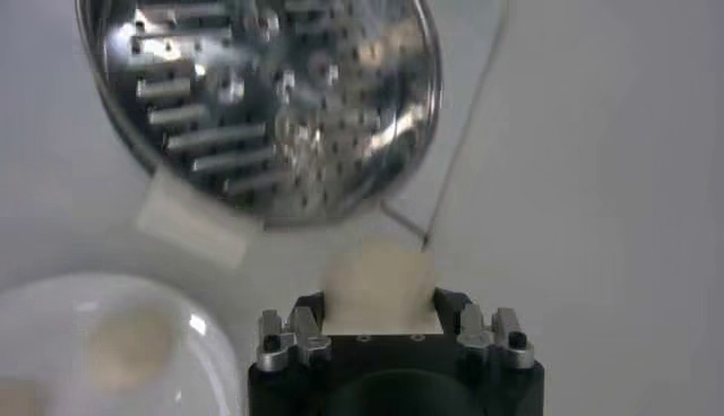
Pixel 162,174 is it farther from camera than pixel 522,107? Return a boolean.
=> false
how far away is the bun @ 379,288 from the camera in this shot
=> about 22.8 centimetres
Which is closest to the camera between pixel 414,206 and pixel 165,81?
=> pixel 165,81
